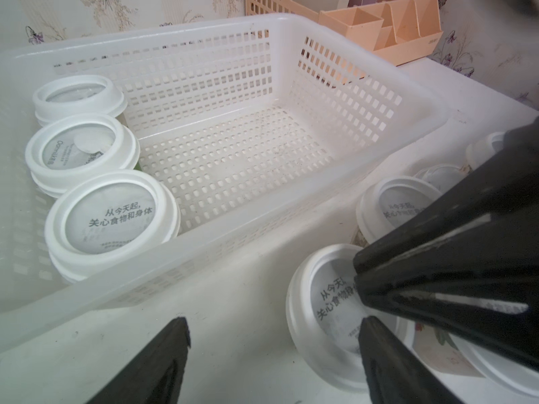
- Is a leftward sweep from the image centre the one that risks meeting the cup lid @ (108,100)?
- Yes.
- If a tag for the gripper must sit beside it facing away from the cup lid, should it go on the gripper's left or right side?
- Right.
